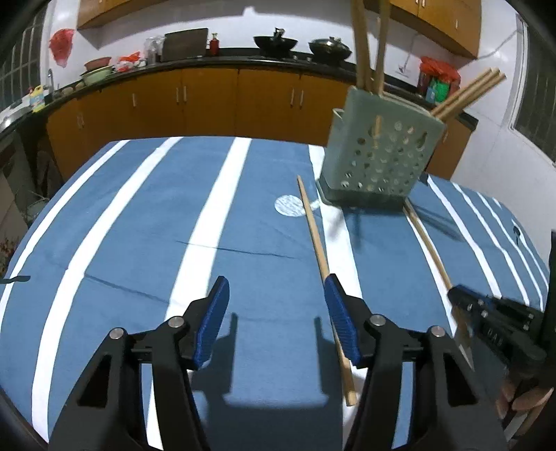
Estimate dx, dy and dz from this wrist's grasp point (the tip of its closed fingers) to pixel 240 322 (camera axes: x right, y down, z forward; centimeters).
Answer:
(-2.6, 3.6, 1.3)

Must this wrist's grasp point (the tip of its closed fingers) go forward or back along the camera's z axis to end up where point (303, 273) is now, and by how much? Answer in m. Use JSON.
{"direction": "forward", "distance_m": 0.050}

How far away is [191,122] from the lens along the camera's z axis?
1.250m

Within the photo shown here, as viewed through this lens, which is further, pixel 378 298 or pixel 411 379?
pixel 378 298

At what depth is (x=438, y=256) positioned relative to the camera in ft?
0.696

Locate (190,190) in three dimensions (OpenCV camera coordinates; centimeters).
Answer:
(-10.4, -4.2, 24.3)

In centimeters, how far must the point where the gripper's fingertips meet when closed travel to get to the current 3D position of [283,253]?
6.5

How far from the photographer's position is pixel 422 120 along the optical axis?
0.170 metres

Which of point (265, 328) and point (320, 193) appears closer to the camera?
point (265, 328)

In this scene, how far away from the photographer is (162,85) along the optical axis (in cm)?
103.7

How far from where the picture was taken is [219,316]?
9.6cm

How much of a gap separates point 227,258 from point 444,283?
0.237 m

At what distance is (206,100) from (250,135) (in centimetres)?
38.7

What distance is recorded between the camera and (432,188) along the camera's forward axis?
34.7 centimetres

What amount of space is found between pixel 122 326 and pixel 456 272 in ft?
1.162

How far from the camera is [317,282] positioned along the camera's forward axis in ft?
0.576

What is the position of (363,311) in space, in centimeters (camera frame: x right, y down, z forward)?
(3.8, 3.8, 8.3)

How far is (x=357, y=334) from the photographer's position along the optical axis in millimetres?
70

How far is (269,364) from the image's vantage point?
0.404 feet

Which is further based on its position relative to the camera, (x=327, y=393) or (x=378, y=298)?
(x=378, y=298)

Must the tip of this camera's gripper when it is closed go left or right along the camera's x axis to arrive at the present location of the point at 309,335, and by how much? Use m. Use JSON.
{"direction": "right", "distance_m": 0.024}

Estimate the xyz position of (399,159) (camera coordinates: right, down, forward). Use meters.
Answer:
(0.141, -0.077, 0.211)

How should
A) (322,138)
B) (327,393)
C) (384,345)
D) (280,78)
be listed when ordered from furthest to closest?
(322,138) > (280,78) > (327,393) > (384,345)

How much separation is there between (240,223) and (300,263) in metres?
0.072

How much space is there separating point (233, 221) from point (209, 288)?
3.06 inches

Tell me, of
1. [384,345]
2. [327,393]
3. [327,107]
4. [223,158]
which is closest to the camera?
[384,345]

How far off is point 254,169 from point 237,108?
1153mm
